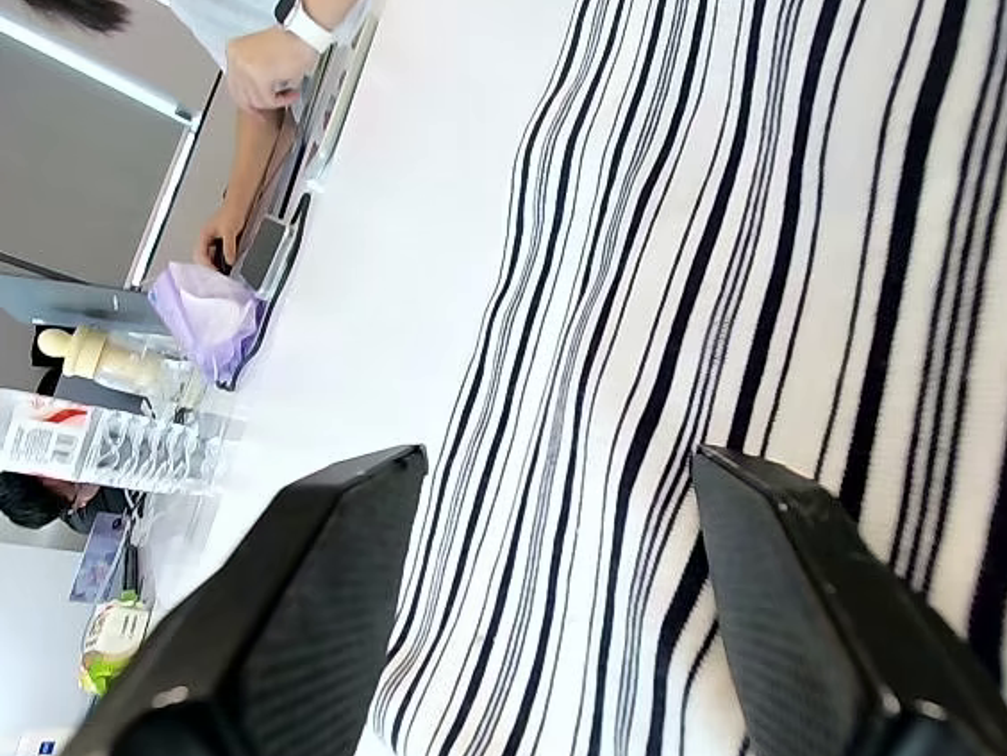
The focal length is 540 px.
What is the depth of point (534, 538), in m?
0.140
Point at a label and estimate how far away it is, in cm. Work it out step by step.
Position in the image: (49, 426)
Endpoints: (36, 474), (53, 401)
Size in pixels = sqrt((53 - 36)^2 + (474 - 401)^2) = 75 px
Real size ≈ 6.2 cm
Distance from the camera = focal length * real size / size in pixels = 540 * 6.2 / 75 = 44.6 cm
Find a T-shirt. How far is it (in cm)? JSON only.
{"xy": [220, 9], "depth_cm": 80.1}
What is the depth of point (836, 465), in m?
0.088
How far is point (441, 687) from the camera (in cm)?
15.2
